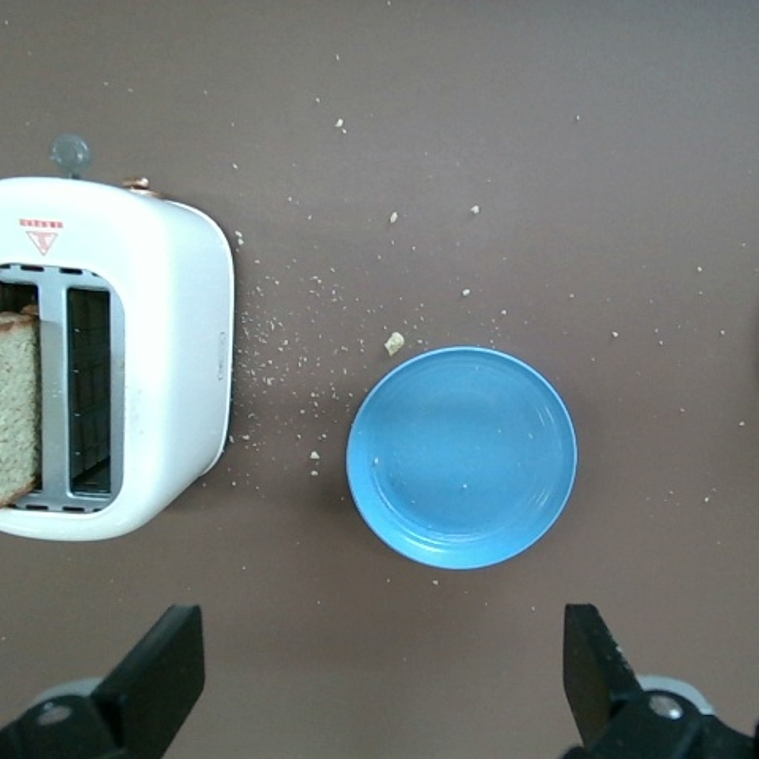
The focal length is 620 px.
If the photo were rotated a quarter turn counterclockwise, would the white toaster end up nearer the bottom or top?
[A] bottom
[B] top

A

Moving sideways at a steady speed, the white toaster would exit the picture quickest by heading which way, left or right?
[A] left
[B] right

A

